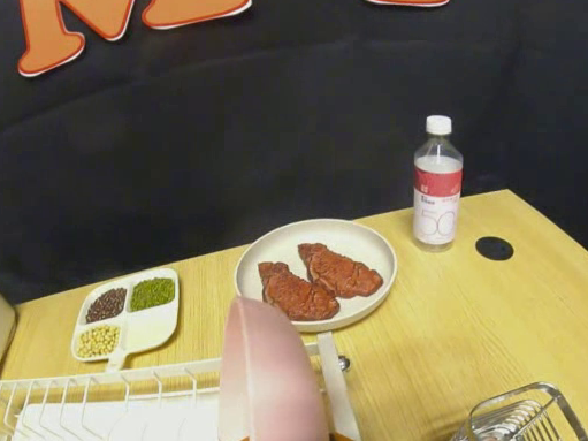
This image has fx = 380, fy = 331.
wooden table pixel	column 579, row 340
